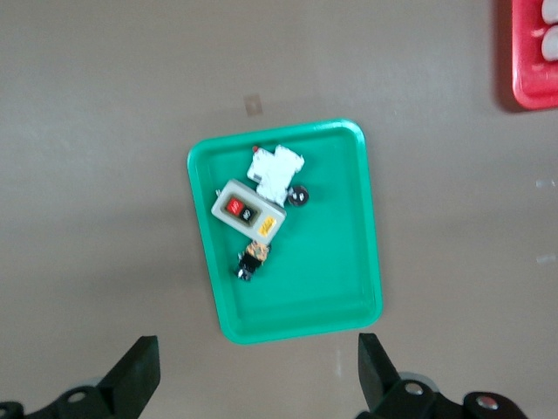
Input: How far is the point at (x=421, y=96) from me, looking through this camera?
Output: Relative to the camera, the point at (x=421, y=96) sits at a depth of 51 cm.
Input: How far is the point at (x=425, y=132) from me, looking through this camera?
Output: Relative to the camera, the point at (x=425, y=132) sits at a depth of 52 cm.
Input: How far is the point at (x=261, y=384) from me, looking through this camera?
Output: Relative to the camera, the point at (x=261, y=384) sits at a depth of 60 cm.
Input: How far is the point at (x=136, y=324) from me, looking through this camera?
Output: Relative to the camera, the point at (x=136, y=324) sits at a depth of 57 cm.
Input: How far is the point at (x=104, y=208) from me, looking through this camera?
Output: Relative to the camera, the point at (x=104, y=208) sits at a depth of 53 cm.
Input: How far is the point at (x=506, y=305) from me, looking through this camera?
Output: Relative to the camera, the point at (x=506, y=305) sits at a depth of 57 cm.
